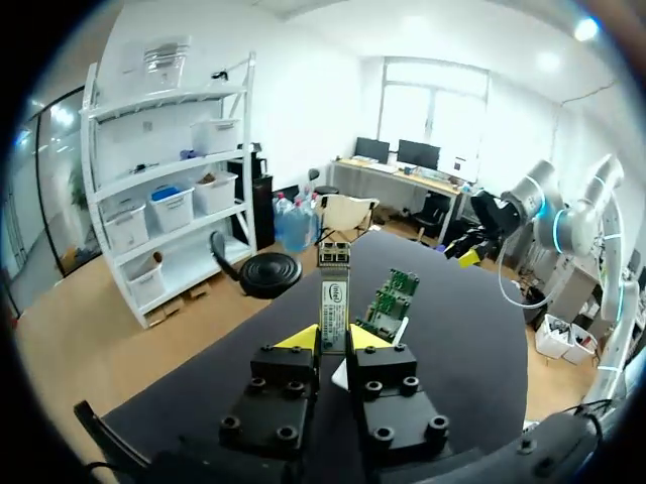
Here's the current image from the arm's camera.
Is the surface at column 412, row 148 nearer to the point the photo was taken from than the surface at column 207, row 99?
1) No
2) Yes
1) No
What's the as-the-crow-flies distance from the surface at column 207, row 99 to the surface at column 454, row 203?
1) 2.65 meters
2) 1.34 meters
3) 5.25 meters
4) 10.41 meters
1) 2.65 meters
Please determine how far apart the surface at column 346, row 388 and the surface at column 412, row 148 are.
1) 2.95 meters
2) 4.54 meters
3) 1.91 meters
1) 2.95 meters
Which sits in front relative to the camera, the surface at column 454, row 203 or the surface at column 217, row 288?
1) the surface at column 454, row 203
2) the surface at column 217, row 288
2) the surface at column 217, row 288
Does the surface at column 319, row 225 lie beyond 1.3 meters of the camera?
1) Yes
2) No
1) Yes
